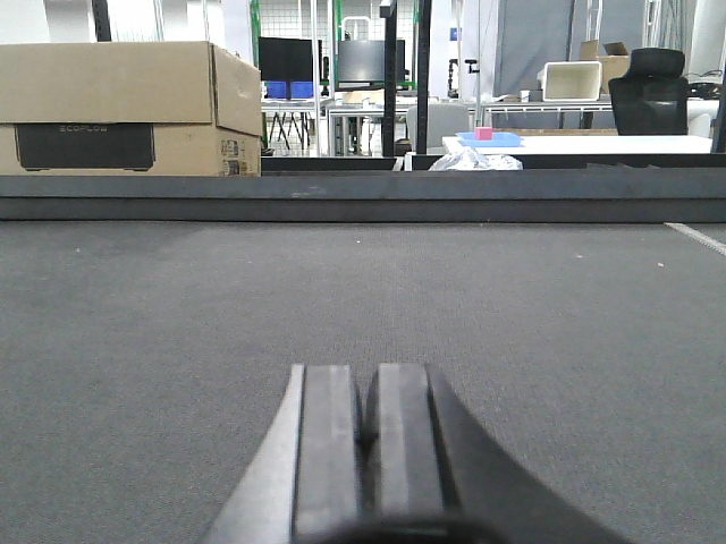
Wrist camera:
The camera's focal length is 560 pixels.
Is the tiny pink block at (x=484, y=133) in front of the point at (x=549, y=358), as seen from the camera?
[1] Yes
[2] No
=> 2
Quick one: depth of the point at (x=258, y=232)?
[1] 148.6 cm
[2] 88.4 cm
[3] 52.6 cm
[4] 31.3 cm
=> 2
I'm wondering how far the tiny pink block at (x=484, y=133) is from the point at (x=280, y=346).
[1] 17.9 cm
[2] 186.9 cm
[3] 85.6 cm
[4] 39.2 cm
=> 2
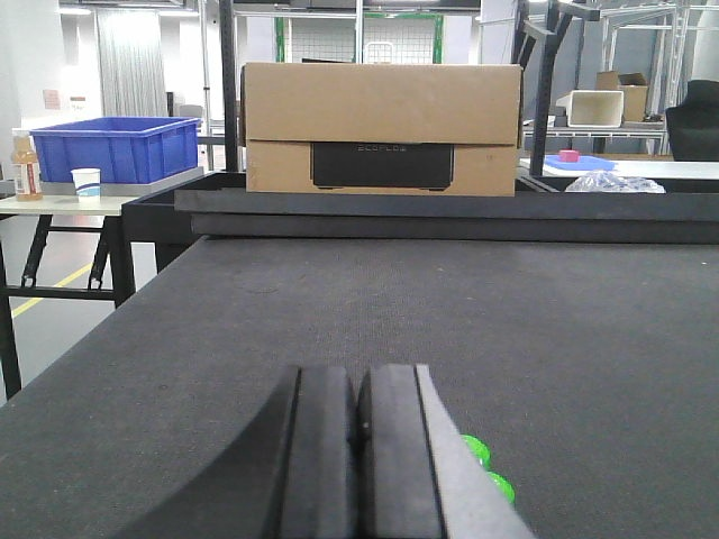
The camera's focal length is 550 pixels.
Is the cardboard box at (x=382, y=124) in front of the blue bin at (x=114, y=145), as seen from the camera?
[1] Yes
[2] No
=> 1
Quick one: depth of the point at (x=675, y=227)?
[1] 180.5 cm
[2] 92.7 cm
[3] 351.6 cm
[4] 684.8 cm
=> 2
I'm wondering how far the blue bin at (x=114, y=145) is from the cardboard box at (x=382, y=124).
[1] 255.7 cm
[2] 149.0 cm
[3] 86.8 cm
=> 3
